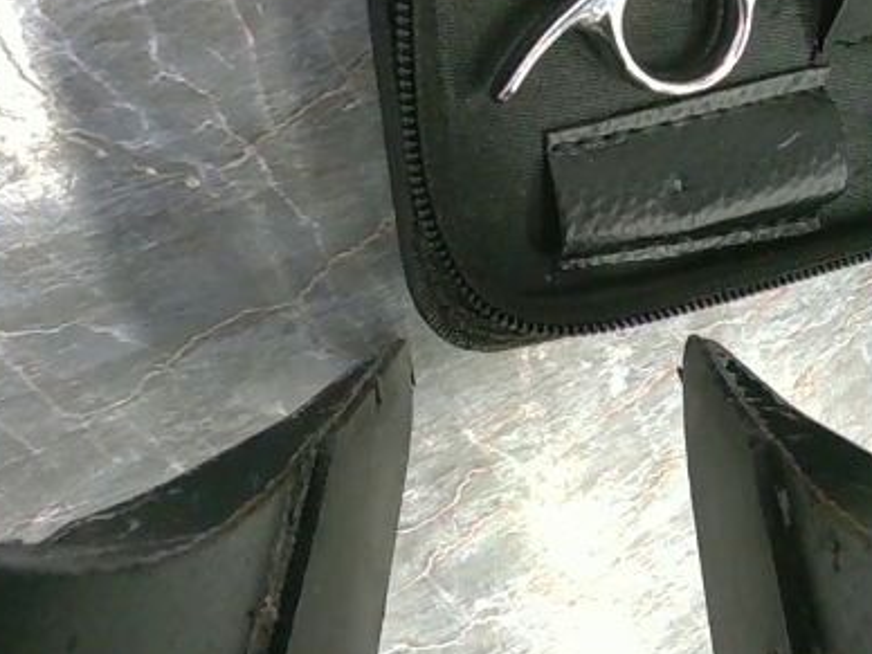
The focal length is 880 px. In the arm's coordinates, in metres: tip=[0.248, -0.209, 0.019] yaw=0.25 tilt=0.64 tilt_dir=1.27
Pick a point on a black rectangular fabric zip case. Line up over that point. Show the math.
Black rectangular fabric zip case: pixel (580, 205)
Where the gripper would land: (536, 351)
Gap right in the picture ≈ 0.005 m
Gap up in the picture ≈ 0.028 m
Picture right, in the arm's axes = (cos(yaw), sin(yaw)) = (cos(0.25), sin(0.25)) = (0.969, 0.247)
Picture up, in the arm's axes = (-sin(yaw), cos(yaw)) = (-0.247, 0.969)
Move = gap right × picture right + gap up × picture up = 0.005 × (0.969, 0.247) + 0.028 × (-0.247, 0.969) = (-0.002, 0.028) m
Goal = tip + move = (0.248, -0.209) + (-0.002, 0.028) = (0.246, -0.181) m
Length of the move = √((-0.002)² + 0.028²) = 0.028 m
Lined up to begin with (within 0.02 m)? 0.028 ≥ 0.02, so no
